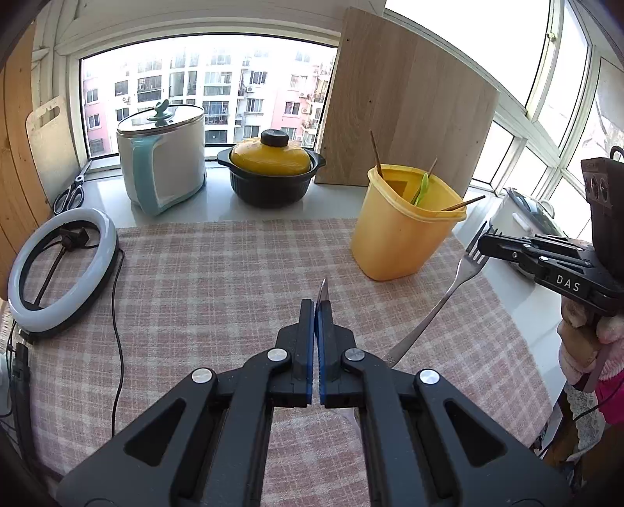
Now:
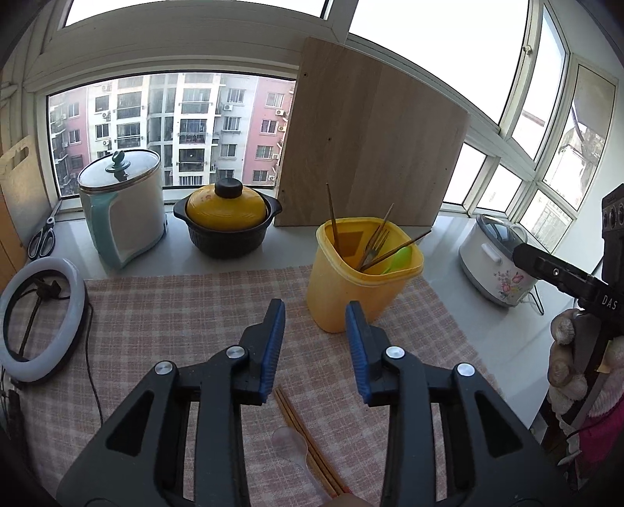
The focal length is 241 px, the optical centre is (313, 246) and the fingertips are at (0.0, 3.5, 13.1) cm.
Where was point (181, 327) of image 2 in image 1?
[222, 268]
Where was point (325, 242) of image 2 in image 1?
[377, 180]
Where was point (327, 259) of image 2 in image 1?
[381, 194]
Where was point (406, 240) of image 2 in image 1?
[449, 192]
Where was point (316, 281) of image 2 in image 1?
[366, 221]
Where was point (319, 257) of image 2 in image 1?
[370, 195]
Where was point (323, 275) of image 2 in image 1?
[373, 214]
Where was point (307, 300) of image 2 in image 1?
[351, 248]
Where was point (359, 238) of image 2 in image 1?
[404, 186]
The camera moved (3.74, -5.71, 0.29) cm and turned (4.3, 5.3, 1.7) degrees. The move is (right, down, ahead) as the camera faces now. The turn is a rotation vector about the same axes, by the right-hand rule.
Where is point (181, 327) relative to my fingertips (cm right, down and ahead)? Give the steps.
Match in image 1: (222, 268)
Lens distortion: too large to triangulate
Estimated depth ≈ 28.9 cm
Right of the camera ≈ -18.6 cm
Down from the camera ≈ 11.3 cm
From the fingertips = (right, down, depth) - fingertips = (-18.6, 11.3, 28.9) - (0.0, 3.5, 13.1) = (-18.6, 7.8, 15.8) cm
If I closed now, would that point be between the fingertips? no
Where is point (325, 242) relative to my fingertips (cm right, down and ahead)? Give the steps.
Match in image 1: (377, 180)
Lens distortion: too large to triangulate
Estimated depth ≈ 28.9 cm
Right of the camera = (x - centre x) × depth / focal length = (325 - 313) × 28.9 / 241 = 1.4 cm
Down from the camera = (y - centre y) × depth / focal length = (242 - 246) × 28.9 / 241 = -0.5 cm
From the fingertips = (right, down, depth) - fingertips = (1.4, -0.5, 28.9) - (0.0, 3.5, 13.1) = (1.4, -4.0, 15.8) cm
If I closed now, would that point be between the fingertips? no
